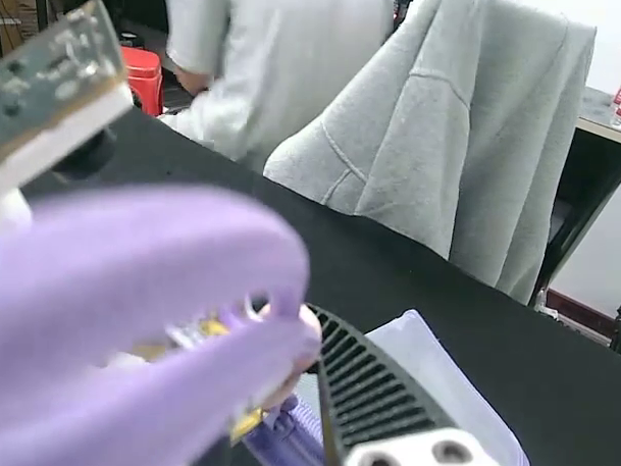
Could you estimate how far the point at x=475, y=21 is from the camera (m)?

0.434 metres.

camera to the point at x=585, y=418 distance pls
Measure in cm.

35.8 centimetres.

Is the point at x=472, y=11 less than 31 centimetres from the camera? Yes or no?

No.

